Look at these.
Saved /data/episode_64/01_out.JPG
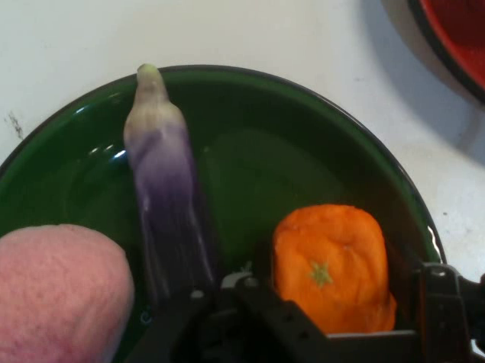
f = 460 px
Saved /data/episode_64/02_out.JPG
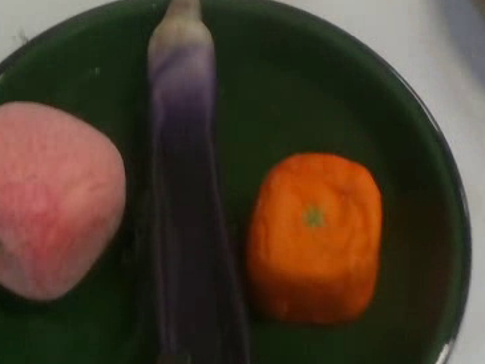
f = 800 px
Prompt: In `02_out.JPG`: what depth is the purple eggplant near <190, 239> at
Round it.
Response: approximately 32cm

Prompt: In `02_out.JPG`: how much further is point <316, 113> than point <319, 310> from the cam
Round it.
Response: approximately 5cm

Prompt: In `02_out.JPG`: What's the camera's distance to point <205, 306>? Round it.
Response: approximately 31cm

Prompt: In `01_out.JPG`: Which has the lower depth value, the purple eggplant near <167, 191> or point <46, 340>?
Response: point <46, 340>

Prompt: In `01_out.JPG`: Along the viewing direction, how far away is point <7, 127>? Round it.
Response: approximately 25cm

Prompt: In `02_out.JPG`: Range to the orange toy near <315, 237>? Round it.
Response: approximately 30cm

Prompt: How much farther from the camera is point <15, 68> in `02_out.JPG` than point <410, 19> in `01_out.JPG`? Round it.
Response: 9cm

